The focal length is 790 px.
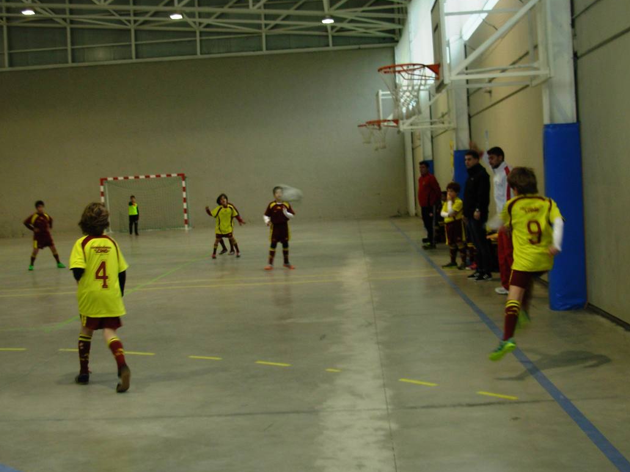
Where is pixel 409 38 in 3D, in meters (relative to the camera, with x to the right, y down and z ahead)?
(3.49, -7.35, 29.34)

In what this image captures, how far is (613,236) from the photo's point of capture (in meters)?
8.74

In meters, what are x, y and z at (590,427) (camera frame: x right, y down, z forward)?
(1.80, 1.25, 5.18)

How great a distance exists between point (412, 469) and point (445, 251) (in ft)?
44.1

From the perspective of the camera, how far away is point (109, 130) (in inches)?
1394

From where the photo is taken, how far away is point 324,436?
17.3 ft

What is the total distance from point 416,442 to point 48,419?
112 inches

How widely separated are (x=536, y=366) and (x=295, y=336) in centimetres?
296

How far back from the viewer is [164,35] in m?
34.5

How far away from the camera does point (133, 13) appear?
1306 inches

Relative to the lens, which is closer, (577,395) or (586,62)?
(577,395)

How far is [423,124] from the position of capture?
26149 millimetres

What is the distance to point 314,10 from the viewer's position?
3417 centimetres

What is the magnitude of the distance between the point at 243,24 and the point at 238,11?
21.9 feet

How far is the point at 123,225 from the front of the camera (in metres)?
35.3

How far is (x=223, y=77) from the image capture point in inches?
1374

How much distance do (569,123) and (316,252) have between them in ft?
34.6

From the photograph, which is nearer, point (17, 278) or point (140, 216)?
point (17, 278)

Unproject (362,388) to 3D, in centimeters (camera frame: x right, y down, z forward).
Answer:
(39, 126, 653)

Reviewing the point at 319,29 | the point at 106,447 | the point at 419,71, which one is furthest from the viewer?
the point at 319,29

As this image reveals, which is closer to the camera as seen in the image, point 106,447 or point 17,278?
point 106,447

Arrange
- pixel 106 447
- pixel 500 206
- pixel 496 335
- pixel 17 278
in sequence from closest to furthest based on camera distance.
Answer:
1. pixel 106 447
2. pixel 496 335
3. pixel 500 206
4. pixel 17 278

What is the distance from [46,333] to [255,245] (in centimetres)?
1310
